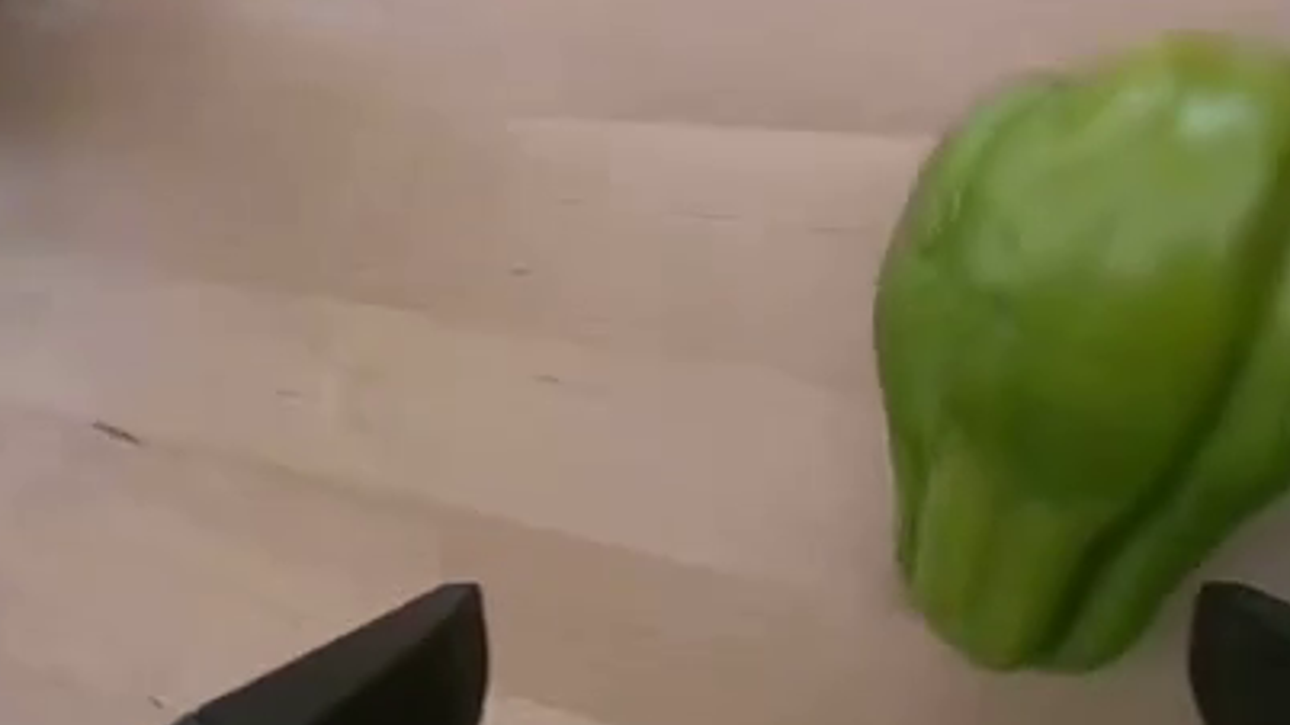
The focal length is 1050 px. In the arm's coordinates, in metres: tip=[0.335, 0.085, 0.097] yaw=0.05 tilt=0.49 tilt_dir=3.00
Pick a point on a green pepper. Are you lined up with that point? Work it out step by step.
Green pepper: at (1150, 341)
Where the gripper would land: (1009, 490)
Gap right in the picture ≈ 0.019 m
Gap up in the picture ≈ 0.025 m
Picture right, in the arm's axes = (cos(yaw), sin(yaw)) = (cos(0.05), sin(0.05)) = (0.999, 0.050)
Picture up, in the arm's axes = (-sin(yaw), cos(yaw)) = (-0.050, 0.999)
Move = gap right · picture right + gap up · picture up = 0.019 · (0.999, 0.050) + 0.025 · (-0.050, 0.999) = (0.018, 0.026) m
Target = tip + move = (0.335, 0.085) + (0.018, 0.026) = (0.353, 0.111) m
Distance to move = √(0.018² + 0.026²) = 0.032 m
Lined up (within 0.02 m)? 0.032 ≥ 0.02, so no
